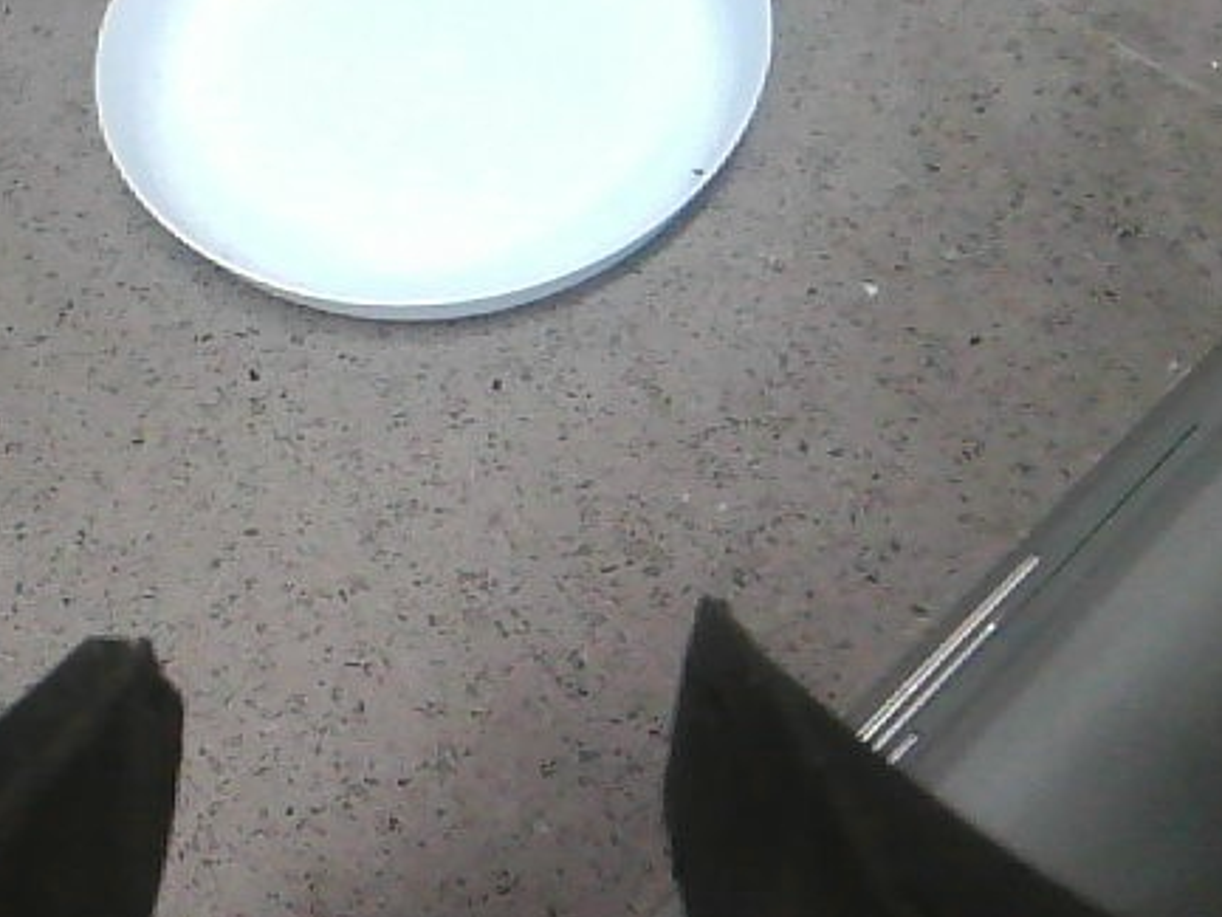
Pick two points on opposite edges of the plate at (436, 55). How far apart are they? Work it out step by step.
Actual size ≈ 18.1 cm
Opposite edges: (97, 63), (766, 63)
Size in the image = 766 − 97 = 669 px
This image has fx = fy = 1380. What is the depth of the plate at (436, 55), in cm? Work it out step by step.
Depth = focal length × actual size ÷ size in the image = 1380 × 18.1 ÷ 669 = 37.3 cm
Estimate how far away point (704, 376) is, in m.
0.334
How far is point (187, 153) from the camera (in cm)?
37.9
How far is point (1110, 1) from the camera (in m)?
0.379
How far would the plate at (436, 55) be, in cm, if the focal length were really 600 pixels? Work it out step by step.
Depth = focal length × actual size ÷ size in the image = 600 × 18.1 ÷ 669 = 16.2 cm
